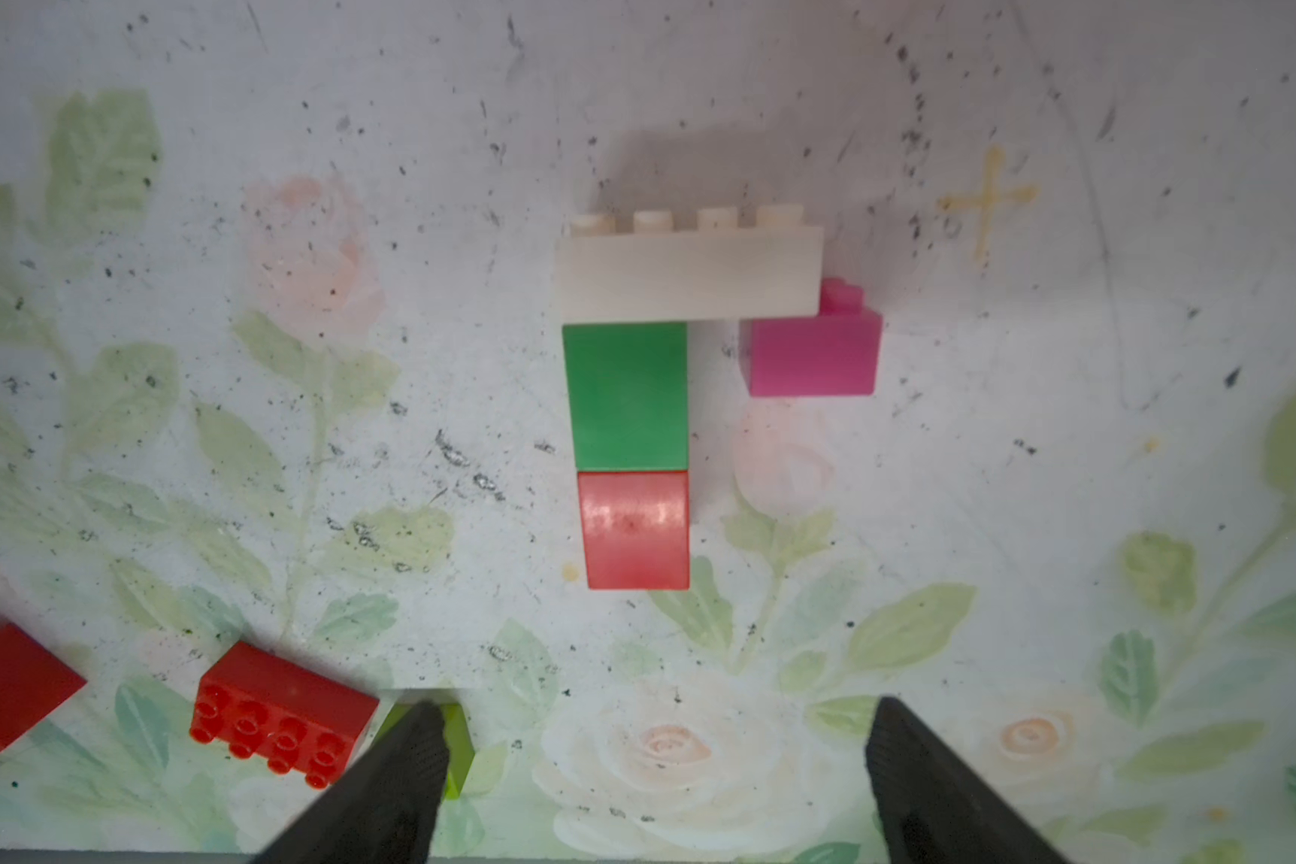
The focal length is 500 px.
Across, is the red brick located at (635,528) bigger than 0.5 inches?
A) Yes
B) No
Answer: A
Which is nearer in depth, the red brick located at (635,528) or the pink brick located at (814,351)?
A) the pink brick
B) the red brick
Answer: A
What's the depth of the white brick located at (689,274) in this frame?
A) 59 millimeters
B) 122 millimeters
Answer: B
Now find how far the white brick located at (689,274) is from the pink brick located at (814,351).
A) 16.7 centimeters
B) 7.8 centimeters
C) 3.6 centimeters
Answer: C
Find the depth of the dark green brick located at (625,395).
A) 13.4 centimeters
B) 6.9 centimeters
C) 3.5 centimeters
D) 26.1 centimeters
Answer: A
